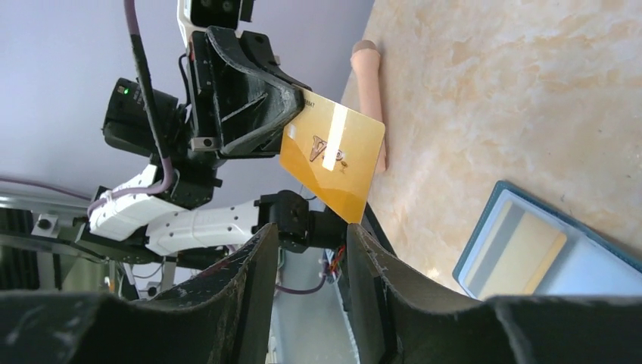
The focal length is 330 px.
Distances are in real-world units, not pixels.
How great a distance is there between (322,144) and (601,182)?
0.187 metres

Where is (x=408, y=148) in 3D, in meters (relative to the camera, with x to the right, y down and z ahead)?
(0.115, -0.047, 0.431)

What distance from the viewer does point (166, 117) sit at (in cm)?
29.8

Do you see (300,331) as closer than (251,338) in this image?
No

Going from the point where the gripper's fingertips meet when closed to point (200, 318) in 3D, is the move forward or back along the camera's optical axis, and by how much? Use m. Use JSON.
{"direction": "back", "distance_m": 0.100}

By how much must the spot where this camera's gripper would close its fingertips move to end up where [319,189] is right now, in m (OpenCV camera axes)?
(0.003, -0.017, 0.031)

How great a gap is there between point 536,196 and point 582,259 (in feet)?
0.204

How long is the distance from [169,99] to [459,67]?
304 mm

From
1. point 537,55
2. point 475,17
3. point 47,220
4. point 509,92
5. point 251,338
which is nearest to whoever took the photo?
point 251,338

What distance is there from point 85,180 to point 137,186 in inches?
17.78

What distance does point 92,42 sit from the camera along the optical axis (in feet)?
2.010

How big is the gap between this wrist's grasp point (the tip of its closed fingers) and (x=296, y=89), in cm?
8.6

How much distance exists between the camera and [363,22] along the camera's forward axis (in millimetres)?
692

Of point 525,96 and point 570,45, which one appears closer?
point 570,45

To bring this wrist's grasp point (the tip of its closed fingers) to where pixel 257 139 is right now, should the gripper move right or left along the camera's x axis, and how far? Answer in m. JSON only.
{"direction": "left", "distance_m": 0.039}

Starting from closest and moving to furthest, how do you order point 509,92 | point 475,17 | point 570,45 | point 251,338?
point 251,338, point 570,45, point 509,92, point 475,17

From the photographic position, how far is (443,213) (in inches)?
13.73

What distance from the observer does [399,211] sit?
0.429m

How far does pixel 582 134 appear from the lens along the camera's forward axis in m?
0.226

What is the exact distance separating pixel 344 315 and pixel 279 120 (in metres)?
0.407

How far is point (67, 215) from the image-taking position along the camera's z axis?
2.440 ft

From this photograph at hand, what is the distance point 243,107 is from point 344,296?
0.388 meters

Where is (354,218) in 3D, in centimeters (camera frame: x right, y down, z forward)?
(1.6, 1.6, 15.8)

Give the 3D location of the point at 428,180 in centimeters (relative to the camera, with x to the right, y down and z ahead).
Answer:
(12.6, -0.5, 38.2)

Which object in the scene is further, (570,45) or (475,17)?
(475,17)

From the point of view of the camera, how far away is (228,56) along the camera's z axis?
0.770ft

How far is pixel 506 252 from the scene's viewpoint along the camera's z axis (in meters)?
0.255
